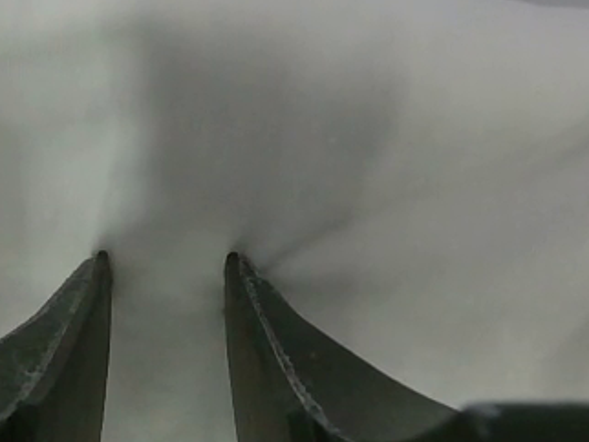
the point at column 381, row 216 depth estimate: 15 centimetres
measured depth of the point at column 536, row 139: 14 centimetres
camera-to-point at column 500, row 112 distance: 14 centimetres
